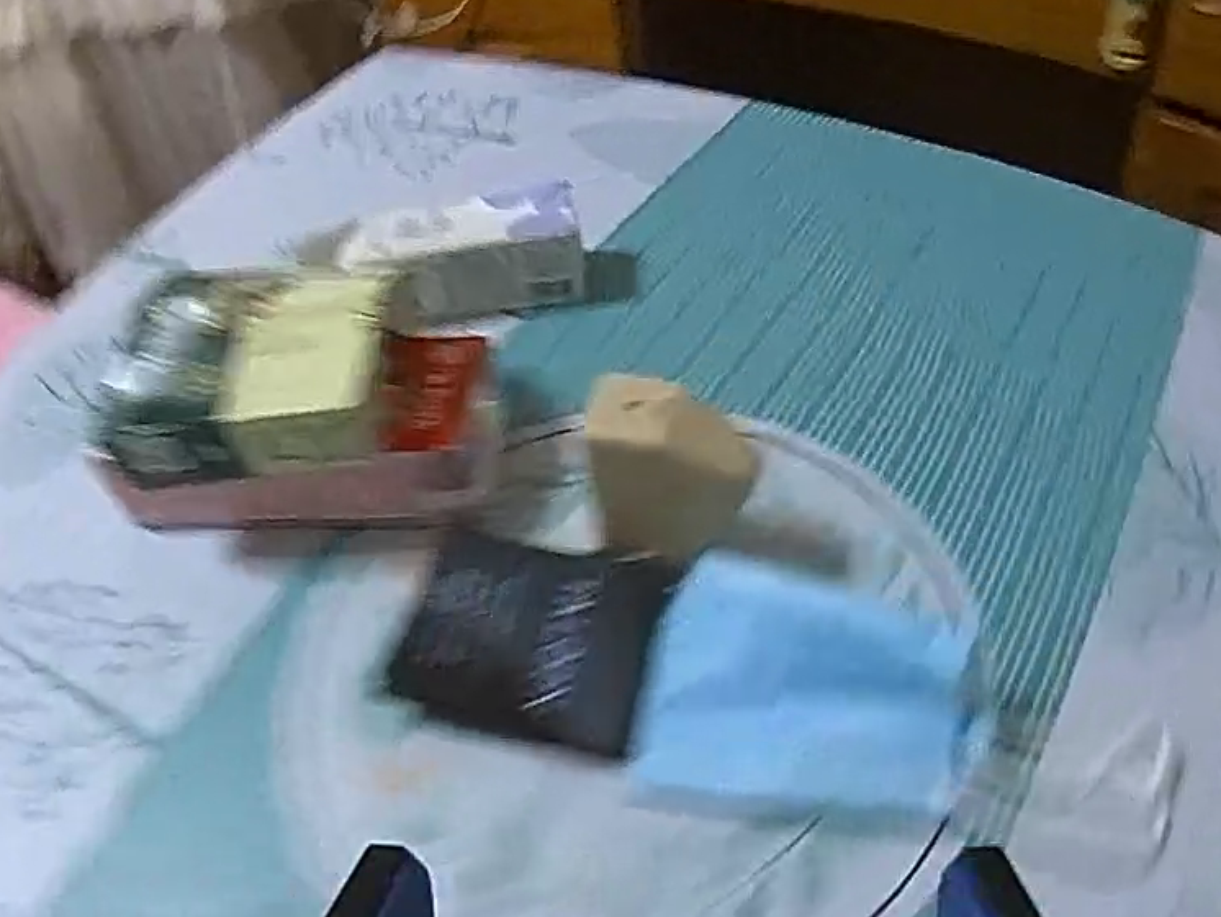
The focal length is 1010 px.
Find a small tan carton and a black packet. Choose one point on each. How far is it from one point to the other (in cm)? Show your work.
Small tan carton: at (668, 465), depth ≈ 30.4 cm
Black packet: at (537, 637), depth ≈ 31.1 cm
Difference in the image plane ≈ 6.6 cm
Depth difference = 31.1 − 30.4 = 0.7 cm
Distance = √(difference in the image plane² + depth difference²) = √(6.6² + 0.7²) = 6.6 cm
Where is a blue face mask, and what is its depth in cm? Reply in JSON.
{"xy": [799, 695], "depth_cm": 29.5}
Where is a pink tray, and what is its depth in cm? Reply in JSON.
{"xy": [313, 500], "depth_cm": 34.6}
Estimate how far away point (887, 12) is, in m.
0.89
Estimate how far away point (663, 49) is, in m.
1.06
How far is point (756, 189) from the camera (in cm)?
47.2
